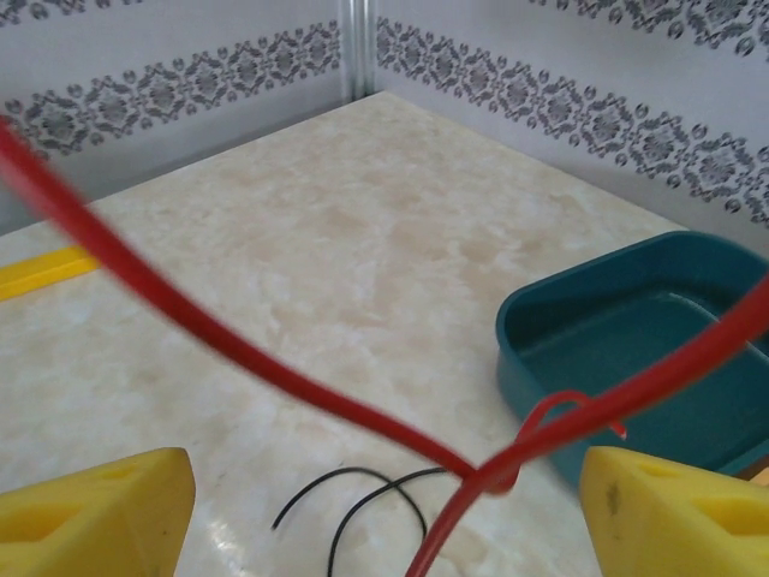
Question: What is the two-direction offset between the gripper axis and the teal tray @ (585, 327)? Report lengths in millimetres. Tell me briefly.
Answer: Go 172 millimeters right and 129 millimeters down.

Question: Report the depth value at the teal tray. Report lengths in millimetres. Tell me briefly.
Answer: That's 402 millimeters.

